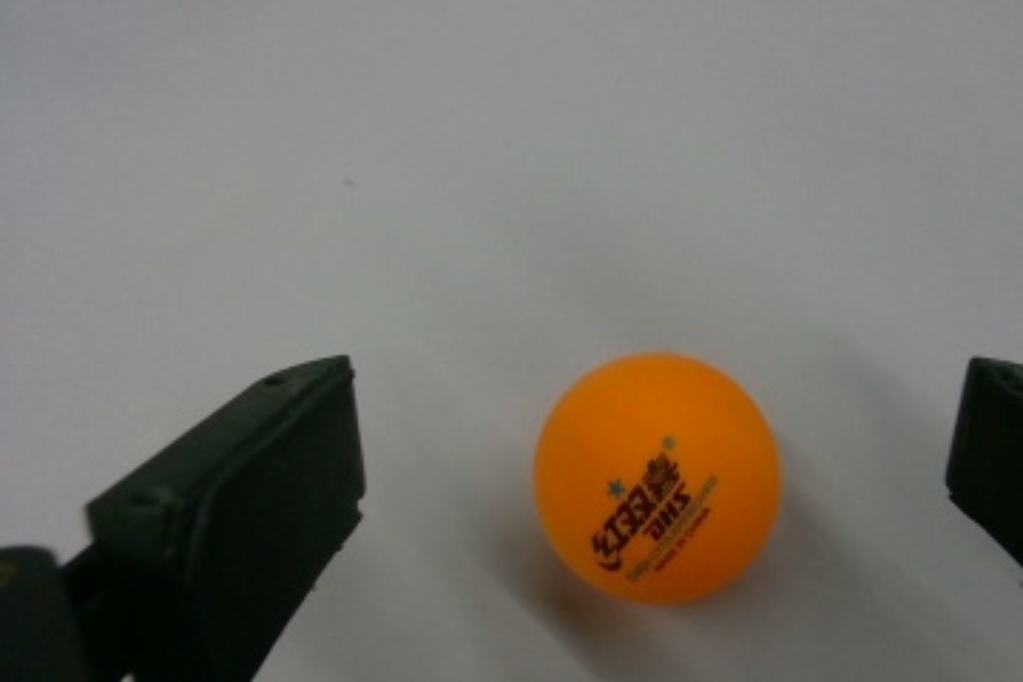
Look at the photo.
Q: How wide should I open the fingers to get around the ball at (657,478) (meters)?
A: 0.04 m
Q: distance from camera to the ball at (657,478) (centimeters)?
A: 8 cm
